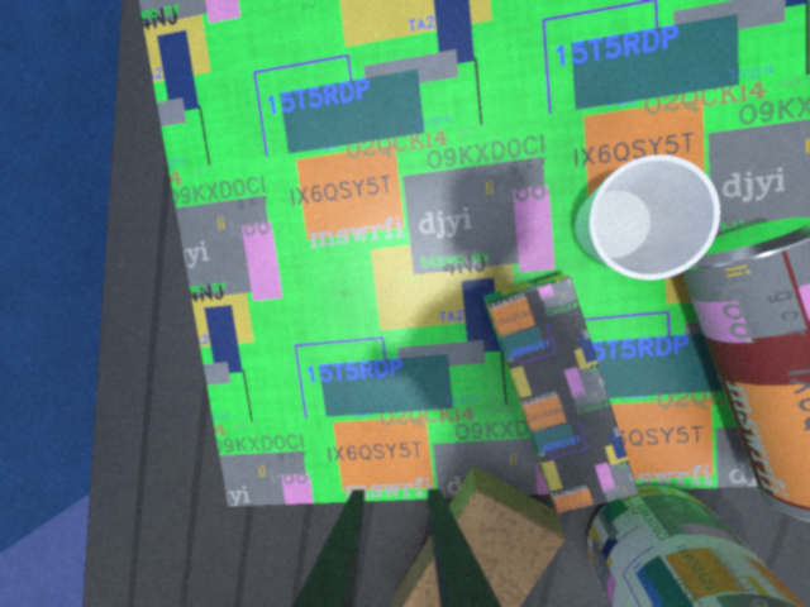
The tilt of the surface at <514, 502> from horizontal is 89°.
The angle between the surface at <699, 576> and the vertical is 0°.
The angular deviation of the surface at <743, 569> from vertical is 0°.
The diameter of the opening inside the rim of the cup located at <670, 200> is 1.9 inches.
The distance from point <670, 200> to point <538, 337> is 3.5 inches.
